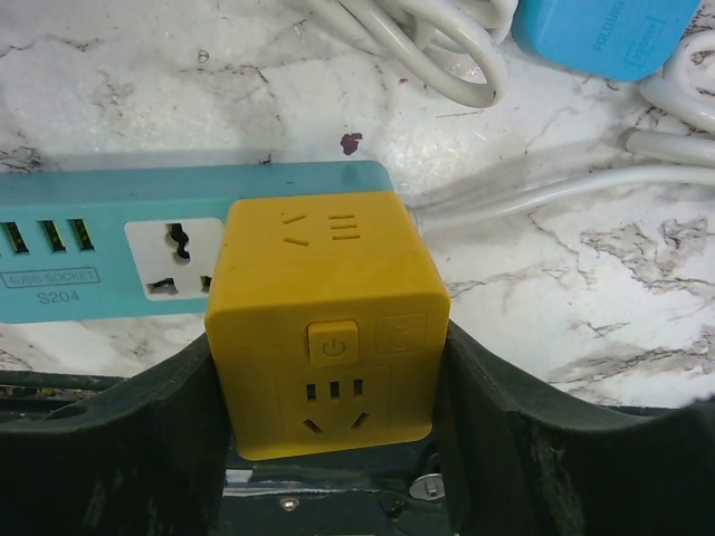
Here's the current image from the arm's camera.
Query: If x runs from the photo's left edge rightward, is the teal power strip's x minus the yellow cube adapter's x negative?
Result: yes
Query: Sweeping your gaze from the left side of the picture, which of the yellow cube adapter or the teal power strip would you notice later?
Result: the yellow cube adapter
Query: If the gripper traveled in a straight line from the camera to each object, which trip would be longer, the teal power strip or the yellow cube adapter?
Result: the teal power strip
Query: Applying a synthetic depth-of-field filter focused right near the lens, which would lose more detail, the teal power strip or the yellow cube adapter?
Result: the teal power strip
